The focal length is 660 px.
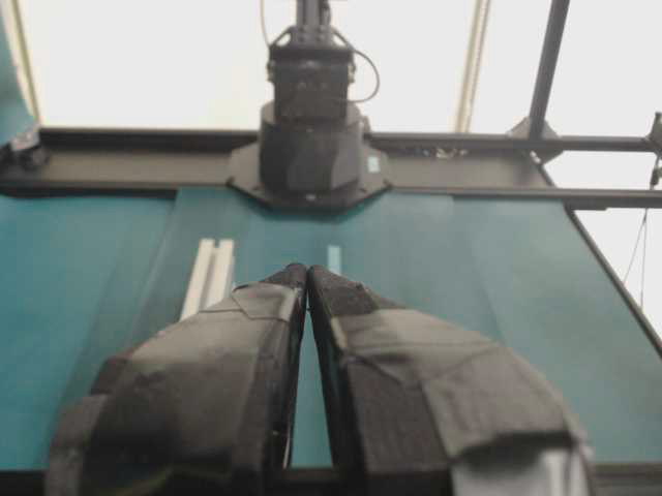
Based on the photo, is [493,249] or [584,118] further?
[584,118]

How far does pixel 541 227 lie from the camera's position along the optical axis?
2.413 ft

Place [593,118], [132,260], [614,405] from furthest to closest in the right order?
[593,118] > [132,260] > [614,405]

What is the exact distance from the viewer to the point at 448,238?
71.3 cm

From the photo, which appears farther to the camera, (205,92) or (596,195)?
(205,92)

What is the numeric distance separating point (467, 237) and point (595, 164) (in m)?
0.311

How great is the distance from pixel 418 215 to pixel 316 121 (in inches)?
6.25

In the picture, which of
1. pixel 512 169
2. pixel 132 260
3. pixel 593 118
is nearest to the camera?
pixel 132 260

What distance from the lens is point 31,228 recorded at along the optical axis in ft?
2.372

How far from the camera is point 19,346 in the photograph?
55.1 centimetres

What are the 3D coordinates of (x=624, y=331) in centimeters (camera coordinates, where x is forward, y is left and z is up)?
(57.9, -27.0, -7.7)

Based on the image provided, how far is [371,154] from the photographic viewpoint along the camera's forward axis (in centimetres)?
88.9

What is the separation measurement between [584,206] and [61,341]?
0.604 m

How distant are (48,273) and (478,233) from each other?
0.450 metres

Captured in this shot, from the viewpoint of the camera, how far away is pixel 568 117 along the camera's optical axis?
1.169 metres

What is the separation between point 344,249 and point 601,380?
0.278 metres

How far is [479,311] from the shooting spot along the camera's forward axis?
0.598 metres

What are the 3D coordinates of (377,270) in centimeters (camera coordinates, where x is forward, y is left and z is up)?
(65.6, -5.8, -2.6)

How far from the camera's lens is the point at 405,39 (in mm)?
1143

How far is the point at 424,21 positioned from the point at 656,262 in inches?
24.29

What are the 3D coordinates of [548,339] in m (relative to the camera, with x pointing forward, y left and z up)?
(0.567, -0.198, -0.083)

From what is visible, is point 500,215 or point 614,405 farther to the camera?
point 500,215

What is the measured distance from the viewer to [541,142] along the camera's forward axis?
0.932m
